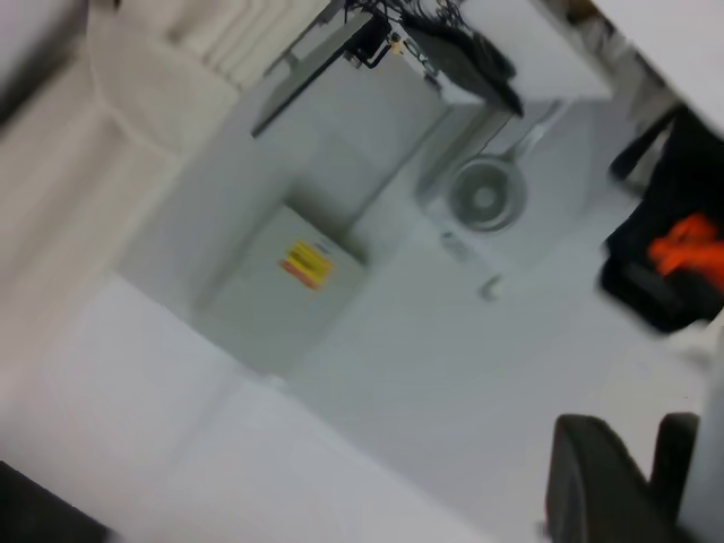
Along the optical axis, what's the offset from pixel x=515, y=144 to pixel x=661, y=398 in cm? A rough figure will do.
about 49 cm
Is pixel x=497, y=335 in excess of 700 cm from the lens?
no
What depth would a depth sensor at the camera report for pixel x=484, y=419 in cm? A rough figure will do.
about 316 cm
